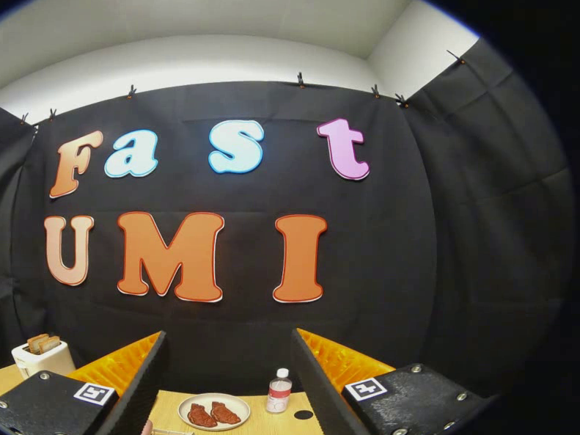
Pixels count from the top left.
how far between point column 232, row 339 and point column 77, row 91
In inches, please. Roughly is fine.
Approximately 63 inches.
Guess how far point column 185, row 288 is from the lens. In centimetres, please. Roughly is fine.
61 centimetres.
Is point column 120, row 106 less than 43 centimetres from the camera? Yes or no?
No
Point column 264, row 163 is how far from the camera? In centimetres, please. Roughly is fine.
Maybe 74 centimetres.
